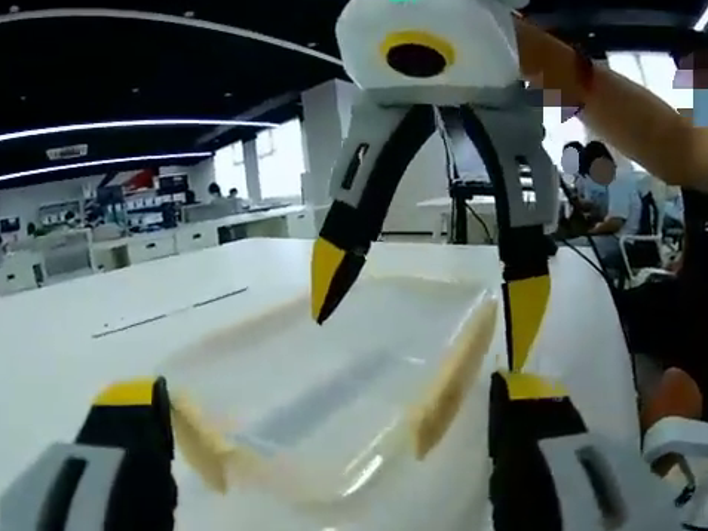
Measured from the camera, the surface at (481,373) is 24 cm away.
Measured from the camera, the surface at (181,169) is 533 cm away.
Measured from the camera, the surface at (210,27) is 207 cm away.
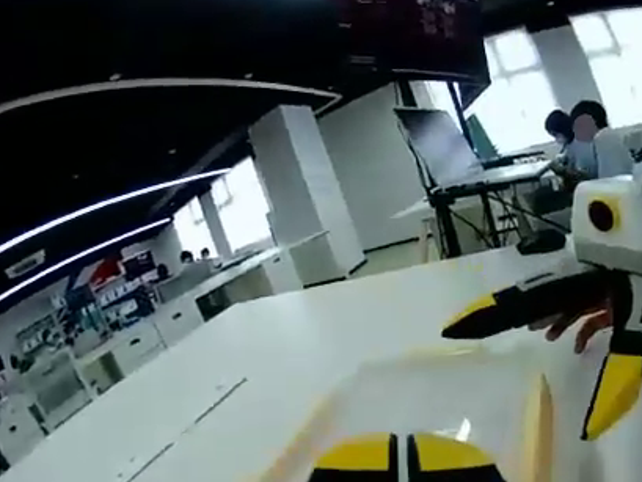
Measured from the camera, the surface at (229,209) is 565 cm away.
Measured from the camera, the surface at (192,467) is 30 cm away.
Measured from the camera, the surface at (306,129) is 457 cm away.
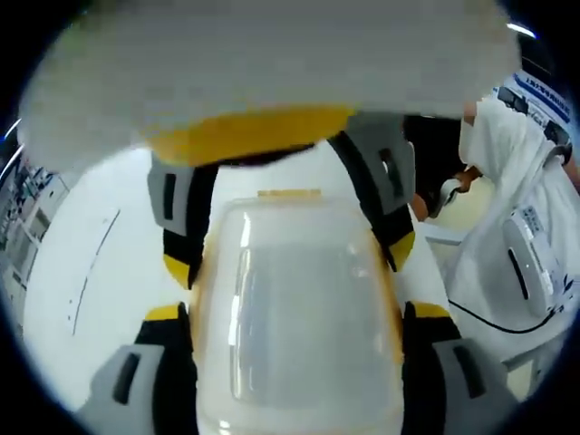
Measured from the camera, the surface at (399,290) is 19 cm away.
Measured from the camera, the surface at (281,316) is 17 cm away.
Measured from the camera, the surface at (285,222) is 26 cm away.
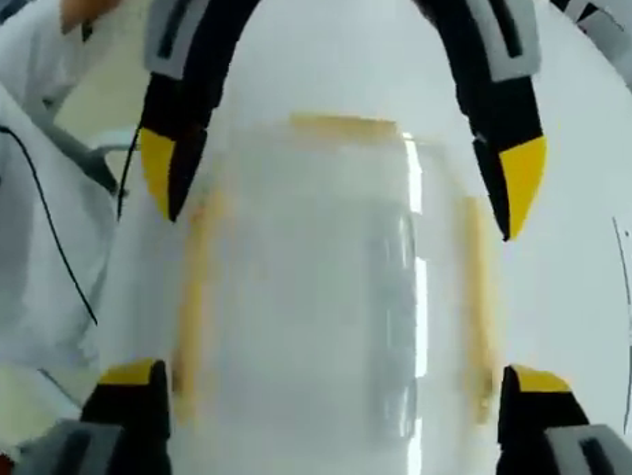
Measured from the camera, the surface at (103,106) is 123 cm away.
Measured from the camera, the surface at (447,470) is 15 cm away.
Measured from the camera, the surface at (113,229) is 41 cm away.
